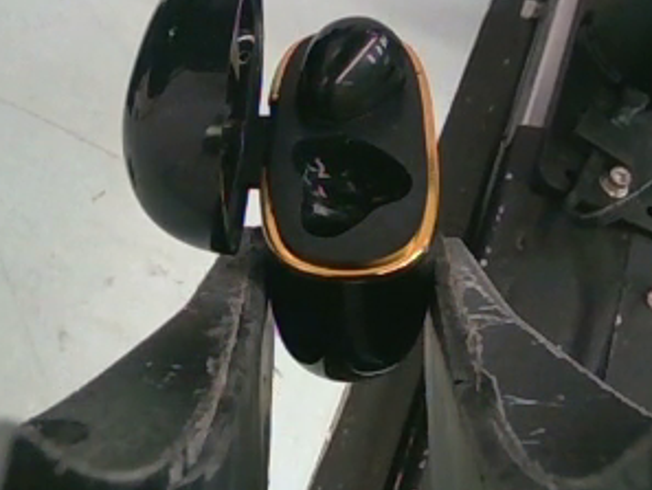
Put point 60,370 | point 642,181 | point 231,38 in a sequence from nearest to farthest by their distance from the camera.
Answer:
point 231,38 < point 60,370 < point 642,181

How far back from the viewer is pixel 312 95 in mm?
126

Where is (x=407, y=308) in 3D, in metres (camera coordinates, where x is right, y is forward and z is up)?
(0.011, 0.122, -0.008)

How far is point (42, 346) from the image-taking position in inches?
13.12

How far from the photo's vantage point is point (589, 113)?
423 mm

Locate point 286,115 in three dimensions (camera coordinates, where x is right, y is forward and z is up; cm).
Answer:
(-0.5, 12.5, 1.7)

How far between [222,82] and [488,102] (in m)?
0.343

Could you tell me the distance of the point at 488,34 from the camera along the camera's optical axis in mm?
461

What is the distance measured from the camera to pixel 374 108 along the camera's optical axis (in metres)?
0.127

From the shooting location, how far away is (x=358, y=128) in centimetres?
12.5

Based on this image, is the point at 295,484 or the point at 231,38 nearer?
the point at 231,38

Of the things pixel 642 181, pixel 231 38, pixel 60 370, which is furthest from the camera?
pixel 642 181

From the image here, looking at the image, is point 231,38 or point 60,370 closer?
point 231,38

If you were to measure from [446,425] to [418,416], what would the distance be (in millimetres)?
247

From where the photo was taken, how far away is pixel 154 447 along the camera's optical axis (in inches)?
2.95

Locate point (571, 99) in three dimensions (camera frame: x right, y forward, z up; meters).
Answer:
(0.114, 0.427, 0.067)

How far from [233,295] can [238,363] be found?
0.065 feet

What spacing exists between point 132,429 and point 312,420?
0.269m

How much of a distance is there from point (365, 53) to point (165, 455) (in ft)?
0.241

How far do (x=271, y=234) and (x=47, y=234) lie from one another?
9.97 inches

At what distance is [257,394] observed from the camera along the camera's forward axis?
11.3cm

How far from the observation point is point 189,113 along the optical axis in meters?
0.110
